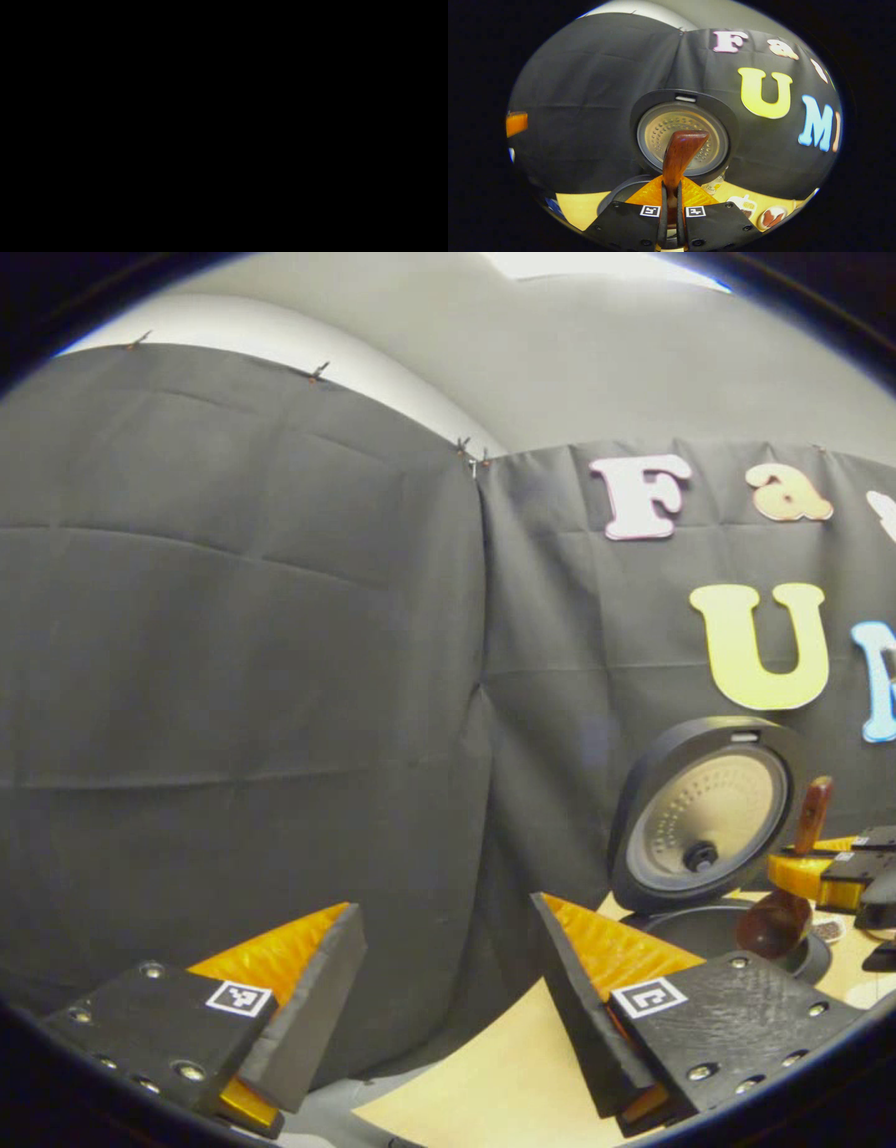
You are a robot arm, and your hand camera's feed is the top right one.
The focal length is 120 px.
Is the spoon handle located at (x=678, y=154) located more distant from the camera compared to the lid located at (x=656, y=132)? No.
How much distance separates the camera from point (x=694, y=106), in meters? About 0.145 m.
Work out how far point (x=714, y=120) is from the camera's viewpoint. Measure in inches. I'd say 5.7 in.
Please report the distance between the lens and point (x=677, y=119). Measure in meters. Maybe 0.171 m.
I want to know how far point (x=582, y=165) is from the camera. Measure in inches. The depth is 20.2 in.
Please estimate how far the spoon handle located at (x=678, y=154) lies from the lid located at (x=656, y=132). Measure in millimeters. approx 116 mm
